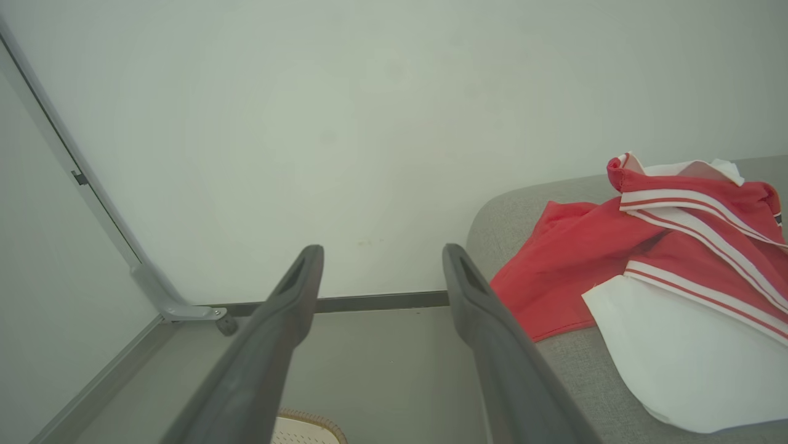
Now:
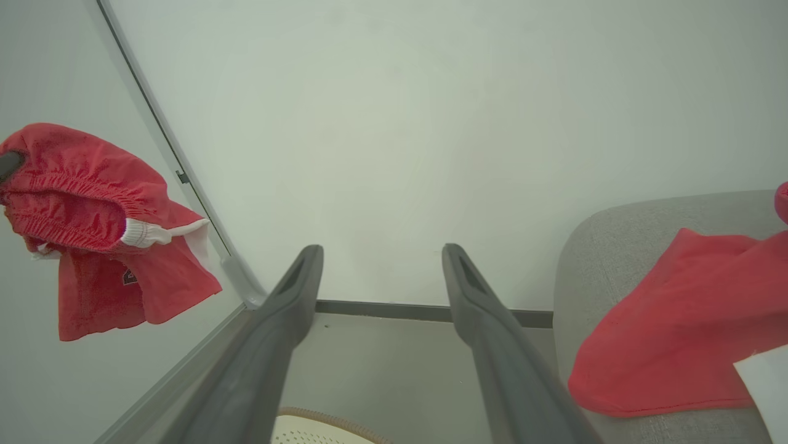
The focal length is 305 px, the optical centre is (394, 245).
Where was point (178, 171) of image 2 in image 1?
[75, 172]
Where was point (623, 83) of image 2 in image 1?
[507, 87]
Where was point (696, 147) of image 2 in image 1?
[566, 141]
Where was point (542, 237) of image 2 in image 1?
[454, 222]
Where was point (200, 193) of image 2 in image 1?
[102, 196]
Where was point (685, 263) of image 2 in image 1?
[548, 226]
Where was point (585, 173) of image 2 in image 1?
[484, 165]
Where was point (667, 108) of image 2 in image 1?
[542, 108]
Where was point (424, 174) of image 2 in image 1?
[345, 169]
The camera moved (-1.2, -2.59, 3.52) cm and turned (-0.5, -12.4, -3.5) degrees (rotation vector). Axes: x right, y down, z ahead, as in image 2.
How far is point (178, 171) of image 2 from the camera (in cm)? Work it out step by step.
In image 1: (75, 172)
Lens distortion: too large to triangulate
Depth ≈ 78.2 cm
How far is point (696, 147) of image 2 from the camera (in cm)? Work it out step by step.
In image 1: (566, 141)
Lens distortion: too large to triangulate
Depth ≈ 41.8 cm
